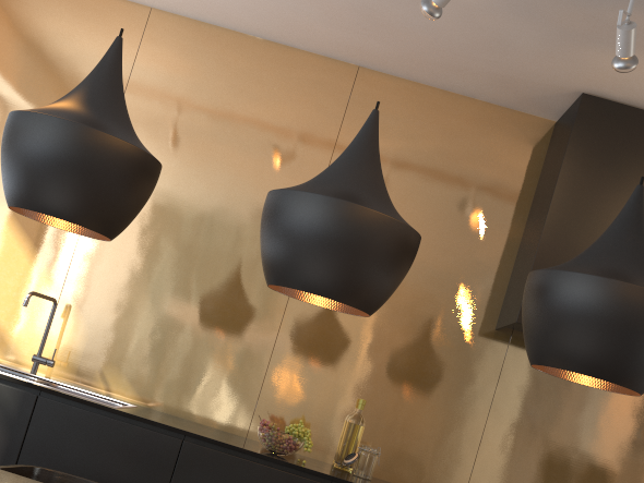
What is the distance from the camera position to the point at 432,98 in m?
4.82

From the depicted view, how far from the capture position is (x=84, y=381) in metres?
4.59

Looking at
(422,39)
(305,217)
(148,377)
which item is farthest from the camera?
(148,377)

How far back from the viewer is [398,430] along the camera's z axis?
4.57m

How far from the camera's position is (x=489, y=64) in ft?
14.3

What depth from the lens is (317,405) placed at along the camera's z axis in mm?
4581

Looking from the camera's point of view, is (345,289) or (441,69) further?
(441,69)

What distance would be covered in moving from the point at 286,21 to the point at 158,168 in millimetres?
2223

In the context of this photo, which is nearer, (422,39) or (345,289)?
(345,289)

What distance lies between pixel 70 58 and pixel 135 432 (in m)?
2.01

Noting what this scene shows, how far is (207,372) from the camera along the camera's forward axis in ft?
15.1

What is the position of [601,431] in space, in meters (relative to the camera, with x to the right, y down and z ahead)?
(1.33, 0.90, 4.58)

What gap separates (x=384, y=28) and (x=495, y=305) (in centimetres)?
140

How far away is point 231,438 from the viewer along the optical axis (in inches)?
166

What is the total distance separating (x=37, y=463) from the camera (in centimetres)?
384

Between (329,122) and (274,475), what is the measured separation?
182 centimetres

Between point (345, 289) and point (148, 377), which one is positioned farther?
point (148, 377)

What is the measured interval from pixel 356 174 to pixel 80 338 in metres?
2.61

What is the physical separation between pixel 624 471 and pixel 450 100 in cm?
196

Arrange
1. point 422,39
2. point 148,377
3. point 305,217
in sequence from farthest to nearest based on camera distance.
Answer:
1. point 148,377
2. point 422,39
3. point 305,217

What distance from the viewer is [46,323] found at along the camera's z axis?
4.63 m

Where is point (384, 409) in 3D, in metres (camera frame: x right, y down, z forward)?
(0.30, 0.80, 4.58)

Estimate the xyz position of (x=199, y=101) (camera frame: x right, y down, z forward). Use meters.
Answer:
(-0.61, -0.68, 4.81)
